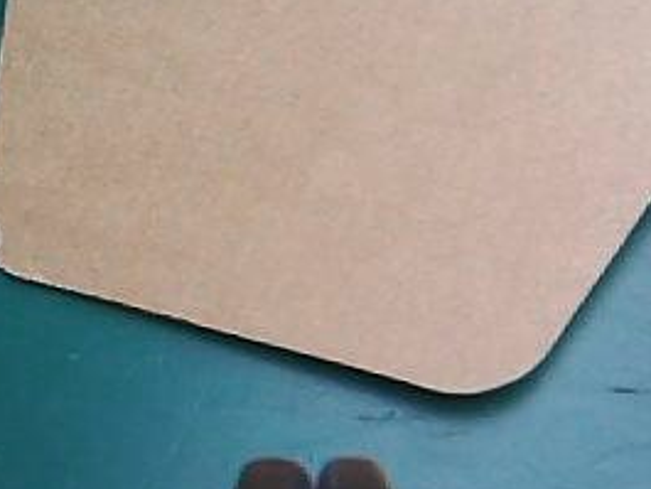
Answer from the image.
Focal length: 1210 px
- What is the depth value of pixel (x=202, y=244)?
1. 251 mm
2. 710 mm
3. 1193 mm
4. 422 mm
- 1
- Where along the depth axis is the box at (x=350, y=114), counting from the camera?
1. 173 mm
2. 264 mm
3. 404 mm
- 2
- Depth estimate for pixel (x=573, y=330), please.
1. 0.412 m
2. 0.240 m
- 2
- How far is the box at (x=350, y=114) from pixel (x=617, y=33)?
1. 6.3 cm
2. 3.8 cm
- 1
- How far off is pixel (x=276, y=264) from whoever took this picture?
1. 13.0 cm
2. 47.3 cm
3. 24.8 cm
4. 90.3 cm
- 3
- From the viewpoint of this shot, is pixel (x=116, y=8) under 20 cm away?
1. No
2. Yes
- 1
